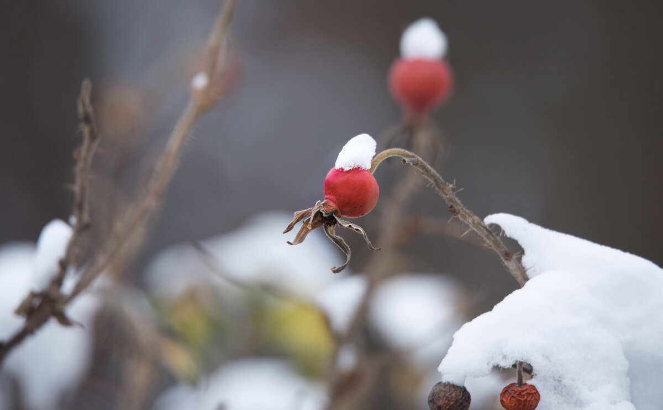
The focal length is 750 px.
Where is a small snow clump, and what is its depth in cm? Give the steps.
Pixel: (50, 252)
Edge pixels: (37, 291), (61, 220)
Apparent size = sqrt((61 - 37)^2 + (291 - 220)^2) = 75 px
Real size: about 2.1 cm
Distance = focal length * real size / apparent size = 750 * 2.1 / 75 = 21.0 cm
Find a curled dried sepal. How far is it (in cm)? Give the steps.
Pixel: (329, 227)
Edge pixels: (294, 213), (378, 250)
Apparent size = sqrt((378 - 294)^2 + (250 - 213)^2) = 92 px
Real size: about 2.1 cm
Distance = focal length * real size / apparent size = 750 * 2.1 / 92 = 17.1 cm
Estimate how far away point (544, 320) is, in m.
0.161
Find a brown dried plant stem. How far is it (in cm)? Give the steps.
Pixel: (458, 209)
Edge pixels: (391, 148), (526, 274)
Apparent size = sqrt((526 - 391)^2 + (274 - 148)^2) = 185 px
Real size: about 4.0 cm
Distance = focal length * real size / apparent size = 750 * 4.0 / 185 = 16.2 cm
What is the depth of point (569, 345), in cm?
16.1
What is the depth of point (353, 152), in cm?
16.6
